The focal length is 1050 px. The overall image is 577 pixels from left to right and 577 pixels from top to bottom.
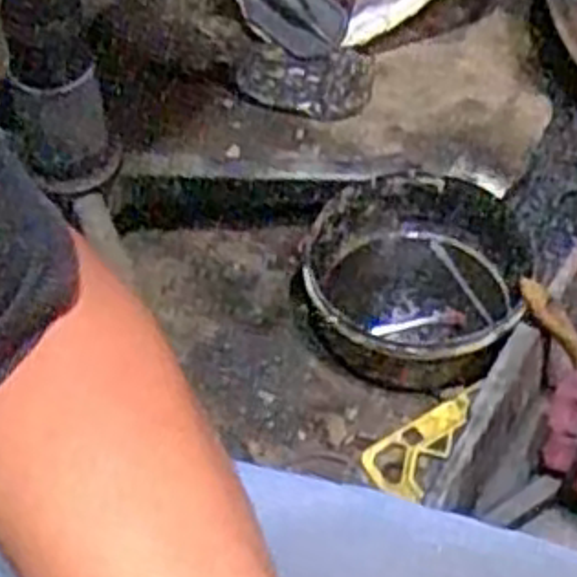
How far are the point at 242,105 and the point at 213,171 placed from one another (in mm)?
186

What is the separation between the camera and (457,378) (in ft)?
2.889

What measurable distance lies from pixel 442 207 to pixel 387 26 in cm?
25.9

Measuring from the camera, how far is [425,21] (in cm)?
113.9

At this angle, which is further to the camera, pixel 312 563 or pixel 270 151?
pixel 270 151

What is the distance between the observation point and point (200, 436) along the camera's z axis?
1.164 ft

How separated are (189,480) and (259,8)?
1.184 ft

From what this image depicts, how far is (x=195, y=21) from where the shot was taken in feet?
3.703

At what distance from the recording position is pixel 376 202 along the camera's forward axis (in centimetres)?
97.0

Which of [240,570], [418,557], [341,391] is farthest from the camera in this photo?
[341,391]

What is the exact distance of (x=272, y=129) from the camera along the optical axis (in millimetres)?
1091

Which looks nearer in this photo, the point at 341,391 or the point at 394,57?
the point at 341,391

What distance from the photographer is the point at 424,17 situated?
1134 millimetres

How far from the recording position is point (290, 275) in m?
0.956

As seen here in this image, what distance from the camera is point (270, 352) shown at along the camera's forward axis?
93.4 cm

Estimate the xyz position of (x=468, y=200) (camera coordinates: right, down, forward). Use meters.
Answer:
(0.158, -0.077, 0.929)

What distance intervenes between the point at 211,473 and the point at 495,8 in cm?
87.6

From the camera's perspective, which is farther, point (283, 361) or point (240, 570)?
point (283, 361)

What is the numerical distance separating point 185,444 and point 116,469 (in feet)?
0.080

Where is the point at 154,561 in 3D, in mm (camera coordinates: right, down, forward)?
(-40, 82, 315)

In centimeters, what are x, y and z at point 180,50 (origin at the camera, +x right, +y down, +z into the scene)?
(-11.7, -25.8, 113.6)

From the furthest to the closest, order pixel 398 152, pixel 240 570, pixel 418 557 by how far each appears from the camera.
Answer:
1. pixel 398 152
2. pixel 418 557
3. pixel 240 570
